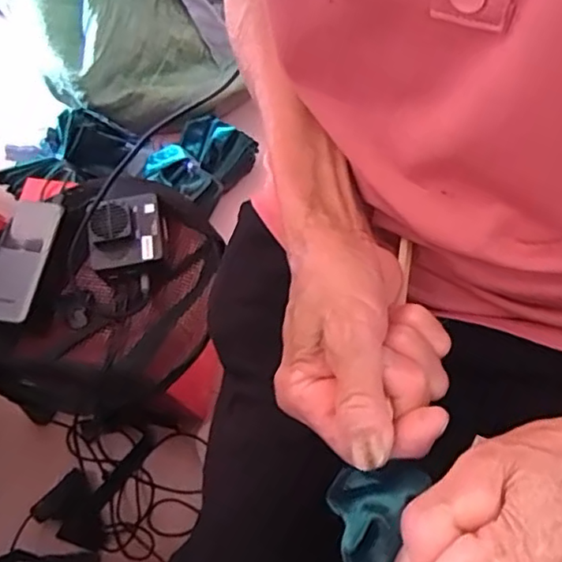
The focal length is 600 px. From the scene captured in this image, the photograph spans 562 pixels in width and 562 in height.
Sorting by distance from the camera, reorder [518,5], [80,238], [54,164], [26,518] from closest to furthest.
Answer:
[518,5] < [80,238] < [26,518] < [54,164]

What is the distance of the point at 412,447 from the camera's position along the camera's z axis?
24.5 centimetres

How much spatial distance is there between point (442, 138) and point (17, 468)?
87.5 centimetres

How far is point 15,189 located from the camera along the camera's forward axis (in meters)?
1.022

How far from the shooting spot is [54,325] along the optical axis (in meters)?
0.643

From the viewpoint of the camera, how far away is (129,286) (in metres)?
0.627

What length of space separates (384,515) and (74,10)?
3.319ft

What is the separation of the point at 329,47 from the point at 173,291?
16.89 inches

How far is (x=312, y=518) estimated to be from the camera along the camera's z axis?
36.0cm

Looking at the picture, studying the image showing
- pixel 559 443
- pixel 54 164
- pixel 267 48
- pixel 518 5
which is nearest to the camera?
pixel 518 5

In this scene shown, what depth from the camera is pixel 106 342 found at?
622 millimetres

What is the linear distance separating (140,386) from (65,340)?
0.306ft

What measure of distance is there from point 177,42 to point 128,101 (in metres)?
0.136

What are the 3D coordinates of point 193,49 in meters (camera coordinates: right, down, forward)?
(-0.153, -0.408, 1.043)

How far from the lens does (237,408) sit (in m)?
0.395

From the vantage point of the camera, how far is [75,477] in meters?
0.902

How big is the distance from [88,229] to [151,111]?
1.601 feet

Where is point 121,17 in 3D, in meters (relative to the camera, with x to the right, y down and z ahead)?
(-0.260, -0.430, 0.973)

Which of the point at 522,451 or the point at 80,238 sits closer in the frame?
the point at 522,451

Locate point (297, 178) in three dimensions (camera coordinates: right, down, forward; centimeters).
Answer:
(0.9, -5.4, 31.3)

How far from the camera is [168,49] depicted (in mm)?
1026

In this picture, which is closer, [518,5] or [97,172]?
[518,5]

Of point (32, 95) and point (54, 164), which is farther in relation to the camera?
point (32, 95)
